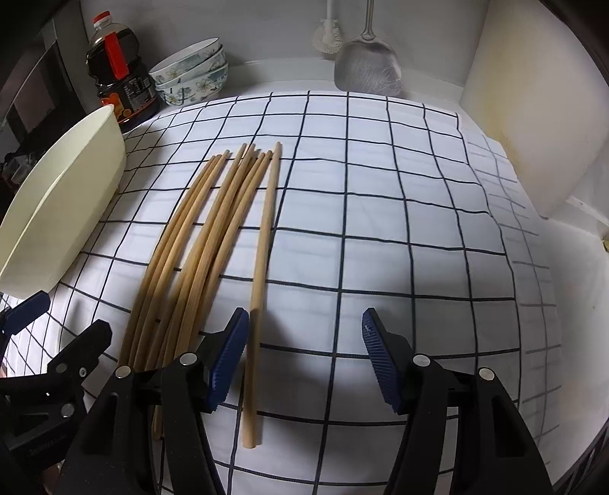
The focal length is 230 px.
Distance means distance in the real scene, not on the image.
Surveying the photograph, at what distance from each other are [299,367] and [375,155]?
187 mm

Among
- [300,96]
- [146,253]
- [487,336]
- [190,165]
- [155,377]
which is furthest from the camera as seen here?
[300,96]

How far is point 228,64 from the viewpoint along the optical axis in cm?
28.3

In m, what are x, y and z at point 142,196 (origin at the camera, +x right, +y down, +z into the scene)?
(-0.163, -0.063, 0.187)

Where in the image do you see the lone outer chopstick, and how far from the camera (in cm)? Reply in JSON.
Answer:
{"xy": [263, 267], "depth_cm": 14.7}

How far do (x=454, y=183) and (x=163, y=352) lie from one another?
0.270 m

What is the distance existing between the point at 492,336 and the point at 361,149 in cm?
19.4

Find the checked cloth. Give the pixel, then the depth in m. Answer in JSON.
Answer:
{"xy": [381, 213], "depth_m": 0.165}

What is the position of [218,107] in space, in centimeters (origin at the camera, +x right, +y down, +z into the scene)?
(-11.4, -19.8, 24.2)

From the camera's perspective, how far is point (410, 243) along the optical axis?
0.501ft

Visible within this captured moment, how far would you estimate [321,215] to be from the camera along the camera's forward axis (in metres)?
0.165

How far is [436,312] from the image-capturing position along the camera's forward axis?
0.129 m

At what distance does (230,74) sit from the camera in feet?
0.969

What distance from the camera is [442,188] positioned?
177 millimetres

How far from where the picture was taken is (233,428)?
3.95 inches

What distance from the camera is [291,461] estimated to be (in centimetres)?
9.1

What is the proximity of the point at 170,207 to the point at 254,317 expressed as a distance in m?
0.127

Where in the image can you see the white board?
(533,114)

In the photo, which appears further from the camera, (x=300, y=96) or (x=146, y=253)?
(x=300, y=96)

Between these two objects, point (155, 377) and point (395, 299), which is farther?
point (395, 299)
